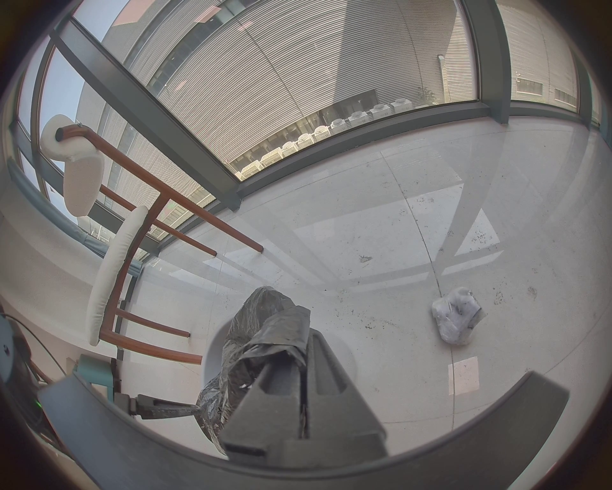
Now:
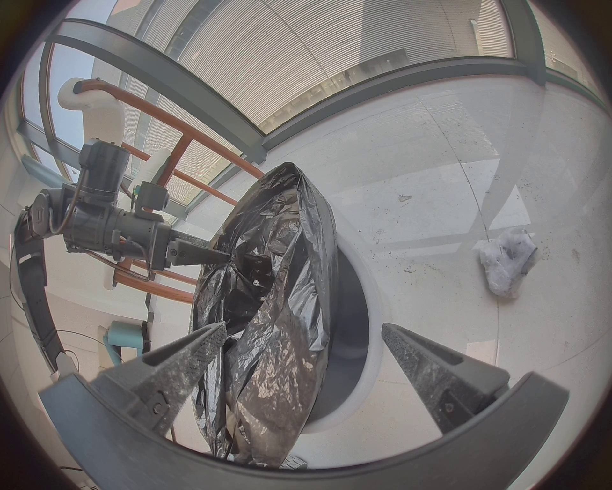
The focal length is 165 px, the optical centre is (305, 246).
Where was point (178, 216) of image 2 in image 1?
[150, 252]
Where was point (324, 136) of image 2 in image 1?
[295, 190]
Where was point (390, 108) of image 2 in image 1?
[356, 166]
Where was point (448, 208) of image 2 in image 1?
[403, 268]
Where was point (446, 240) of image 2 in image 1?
[402, 297]
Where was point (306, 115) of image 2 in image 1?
[278, 167]
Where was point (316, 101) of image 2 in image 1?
[287, 153]
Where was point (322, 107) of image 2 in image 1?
[293, 161]
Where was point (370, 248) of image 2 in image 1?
[335, 307]
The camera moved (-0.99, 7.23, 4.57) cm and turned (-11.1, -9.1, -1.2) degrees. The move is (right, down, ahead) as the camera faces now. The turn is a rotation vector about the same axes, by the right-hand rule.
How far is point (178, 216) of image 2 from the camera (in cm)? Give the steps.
Same point in image 1: (150, 252)
Lens distortion: too large to triangulate
Depth ≈ 152.4 cm
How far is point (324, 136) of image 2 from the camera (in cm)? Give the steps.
Same point in image 1: (295, 190)
Lens distortion: too large to triangulate
Depth ≈ 59.9 cm
